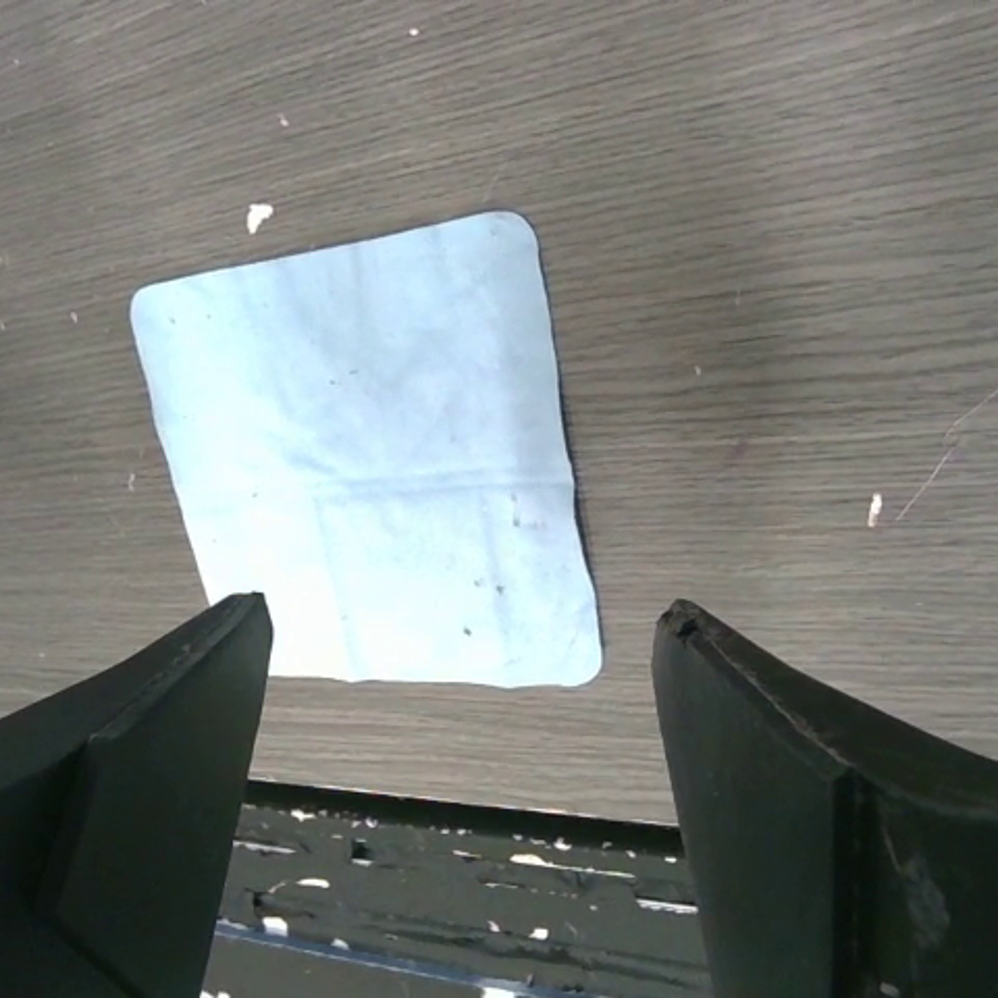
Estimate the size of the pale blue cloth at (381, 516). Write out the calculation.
Real size ≈ 13.3 cm
Opposite edges: (328, 250), (414, 680)
Size in pixels = sqrt((414 - 328)^2 + (680 - 250)^2) = 439 px
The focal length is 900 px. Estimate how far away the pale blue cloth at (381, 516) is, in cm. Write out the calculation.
Distance = focal length * real size / size in pixels = 900 * 13.3 / 439 = 27.3 cm
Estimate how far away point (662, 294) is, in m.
0.220
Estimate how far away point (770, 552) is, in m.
0.228
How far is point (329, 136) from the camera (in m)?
0.242
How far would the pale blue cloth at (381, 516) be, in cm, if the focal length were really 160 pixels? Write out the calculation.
Distance = focal length * real size / size in pixels = 160 * 13.3 / 439 = 4.8 cm
